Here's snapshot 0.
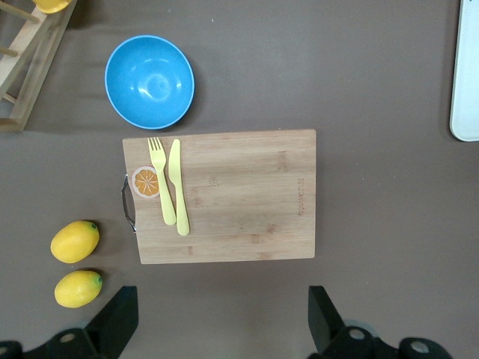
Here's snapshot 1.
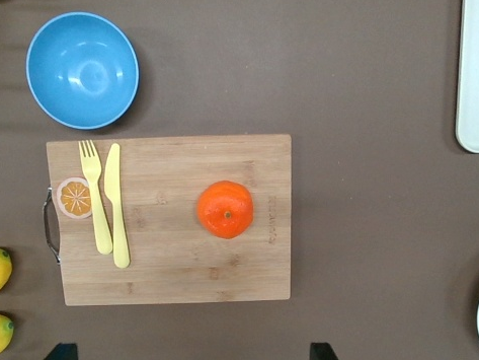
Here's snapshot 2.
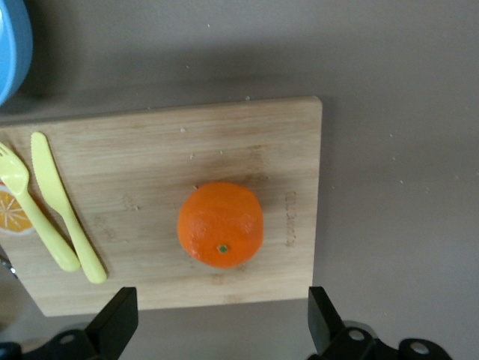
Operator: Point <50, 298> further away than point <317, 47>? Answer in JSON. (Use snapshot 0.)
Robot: {"answer": true}
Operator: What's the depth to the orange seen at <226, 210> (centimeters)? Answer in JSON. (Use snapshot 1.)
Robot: {"answer_cm": 48.6}
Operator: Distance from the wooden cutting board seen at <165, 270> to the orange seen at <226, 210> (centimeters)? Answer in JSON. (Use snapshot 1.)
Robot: {"answer_cm": 14.4}
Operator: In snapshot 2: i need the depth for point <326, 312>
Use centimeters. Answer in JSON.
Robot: {"answer_cm": 12.2}
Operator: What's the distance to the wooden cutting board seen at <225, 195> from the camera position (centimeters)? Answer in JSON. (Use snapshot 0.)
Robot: {"answer_cm": 51.4}
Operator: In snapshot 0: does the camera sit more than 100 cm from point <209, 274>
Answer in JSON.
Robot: {"answer": false}
